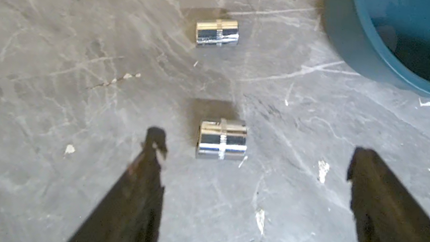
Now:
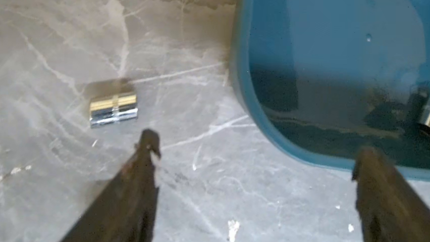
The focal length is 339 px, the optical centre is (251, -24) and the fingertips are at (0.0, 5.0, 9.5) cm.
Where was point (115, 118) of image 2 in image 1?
[218, 41]
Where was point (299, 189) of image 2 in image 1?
[390, 143]
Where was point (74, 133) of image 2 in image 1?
[178, 51]
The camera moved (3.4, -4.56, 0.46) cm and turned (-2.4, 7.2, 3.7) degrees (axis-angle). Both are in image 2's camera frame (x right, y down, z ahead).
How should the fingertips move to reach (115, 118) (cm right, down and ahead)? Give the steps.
Same point in image 1: (218, 41)
Lens distortion: small
With the camera's turn undone = (218, 41) rotated by (2.4, -7.2, -3.7) degrees = (179, 31)
Disparity in y = 31 - 118 = -87 px
Pixels from centre = 31 - (-24) = 55 px
Depth = (focal length * move down - pixels from centre * move ahead) / disparity = (339 * (-4.56) - 55 * 0.46) / (-87) = (-1545.84 - 25.3) / (-87) = -1571.14 / (-87) = 18.1 cm
Right of the camera: about -7.3 cm
Down from the camera: about 7.2 cm
Offset = (right, down, depth) - fingertips = (-7.3, 7.2, 18.1) - (0.0, 5.0, 9.5) = (-7.3, 2.2, 8.6) cm
Between the fingers? no
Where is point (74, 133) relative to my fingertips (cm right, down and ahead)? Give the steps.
Same point in image 1: (178, 51)
Lens distortion: small
With the camera's turn undone = (178, 51) rotated by (2.4, -7.2, -3.7) degrees = (138, 45)
Disparity in y = 45 - 133 = -88 px
Pixels from centre = 45 - (-24) = 69 px
Depth = (focal length * move down - pixels from centre * move ahead) / disparity = (339 * (-4.56) - 69 * 0.46) / (-88) = (-1545.84 - 31.74) / (-88) = -1577.58 / (-88) = 17.9 cm
Right of the camera: about -9.3 cm
Down from the camera: about 7.8 cm
Offset = (right, down, depth) - fingertips = (-9.3, 7.8, 17.9) - (0.0, 5.0, 9.5) = (-9.3, 2.8, 8.4) cm
Between the fingers? no
